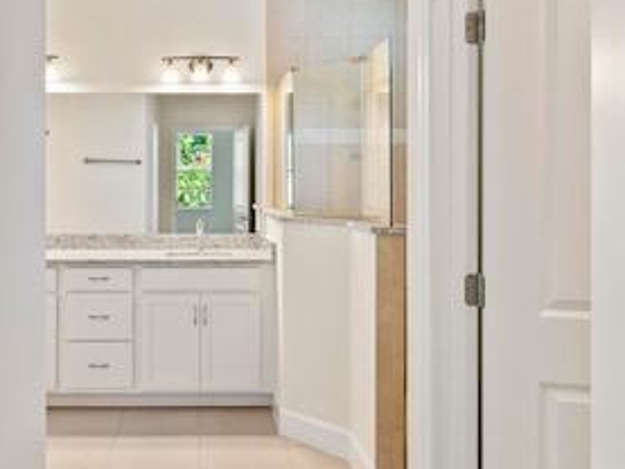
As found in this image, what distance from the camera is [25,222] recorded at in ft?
7.20

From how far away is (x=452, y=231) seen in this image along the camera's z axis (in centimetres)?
196

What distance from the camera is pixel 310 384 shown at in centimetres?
376

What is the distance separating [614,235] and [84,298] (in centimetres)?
355

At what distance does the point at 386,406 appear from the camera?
3.12 meters

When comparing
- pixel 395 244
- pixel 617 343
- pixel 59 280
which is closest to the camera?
pixel 617 343

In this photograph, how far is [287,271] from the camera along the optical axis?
3.80 meters

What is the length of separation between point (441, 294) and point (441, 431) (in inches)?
14.0

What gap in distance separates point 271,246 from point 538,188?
251 centimetres

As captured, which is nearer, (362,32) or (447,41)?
(447,41)

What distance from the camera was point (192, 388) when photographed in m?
4.16

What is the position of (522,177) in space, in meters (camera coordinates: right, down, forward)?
(0.51, -0.15, 1.89)

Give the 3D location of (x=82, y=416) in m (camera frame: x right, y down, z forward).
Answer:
(-1.30, 1.02, 4.06)

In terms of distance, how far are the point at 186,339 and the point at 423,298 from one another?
2365mm

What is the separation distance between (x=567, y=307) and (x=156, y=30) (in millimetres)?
3363

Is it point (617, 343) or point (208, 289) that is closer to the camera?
point (617, 343)

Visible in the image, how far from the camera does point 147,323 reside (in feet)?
13.4

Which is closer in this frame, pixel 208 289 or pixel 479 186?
pixel 479 186

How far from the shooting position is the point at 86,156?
4518mm

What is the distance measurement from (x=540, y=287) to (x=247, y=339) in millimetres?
2498

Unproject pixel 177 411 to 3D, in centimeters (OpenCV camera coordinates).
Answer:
(-78, 100, 418)

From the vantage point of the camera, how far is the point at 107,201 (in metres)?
4.52

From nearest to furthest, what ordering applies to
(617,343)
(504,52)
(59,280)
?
1. (617,343)
2. (504,52)
3. (59,280)
